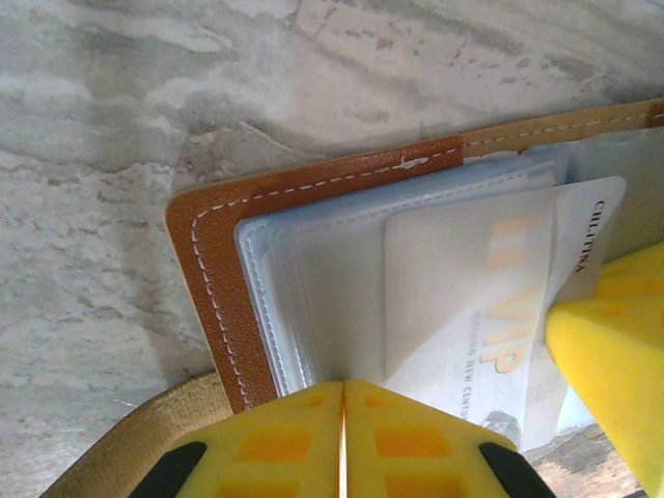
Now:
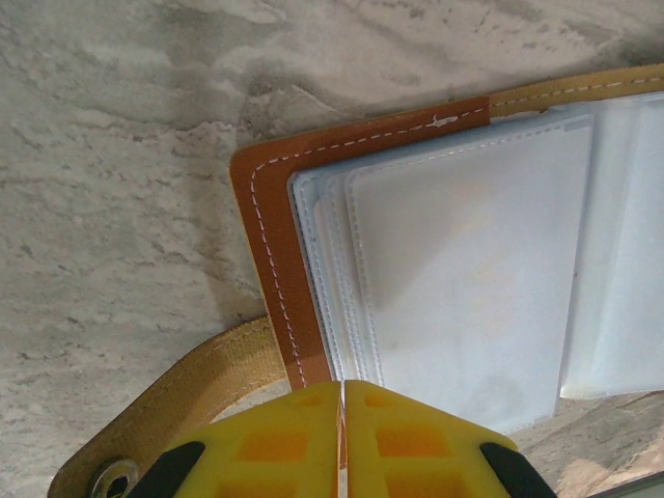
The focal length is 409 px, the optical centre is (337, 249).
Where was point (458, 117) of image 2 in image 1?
[428, 158]
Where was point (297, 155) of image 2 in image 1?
[245, 200]
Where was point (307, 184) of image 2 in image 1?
[254, 233]
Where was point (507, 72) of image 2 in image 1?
[484, 108]
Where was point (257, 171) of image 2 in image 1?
[199, 219]
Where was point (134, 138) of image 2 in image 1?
[49, 182]
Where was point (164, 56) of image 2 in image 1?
[82, 88]
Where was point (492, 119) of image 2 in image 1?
[465, 160]
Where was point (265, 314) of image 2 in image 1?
[213, 370]
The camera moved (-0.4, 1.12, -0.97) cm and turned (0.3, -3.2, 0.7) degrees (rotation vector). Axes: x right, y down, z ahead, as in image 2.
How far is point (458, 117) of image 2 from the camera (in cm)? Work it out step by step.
In image 1: (428, 158)
Lens distortion: small
With the camera's turn undone = (428, 158) rotated by (-0.3, 3.2, -0.7) degrees = (451, 158)
Shift in y = 158 - 117 = 41 px
Pixels from centre = 158 - 249 = -91 px
Depth = (focal length × move down - pixels from centre × move ahead) / shift = (409 × 1.12 - (-91) × (-0.97)) / 41 = (458.08 - 88.27) / 41 = 369.81 / 41 = 9.0 cm
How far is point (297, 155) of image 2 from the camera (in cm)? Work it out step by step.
In image 1: (245, 200)
Lens distortion: small
With the camera's turn undone = (245, 200) rotated by (-0.3, 3.2, -0.7) degrees = (268, 204)
Shift in y = 204 - 155 = 49 px
Pixels from centre = 204 - 249 = -45 px
Depth = (focal length × move down - pixels from centre × move ahead) / shift = (409 × 1.12 - (-45) × (-0.97)) / 49 = (458.08 - 43.65) / 49 = 414.43 / 49 = 8.5 cm
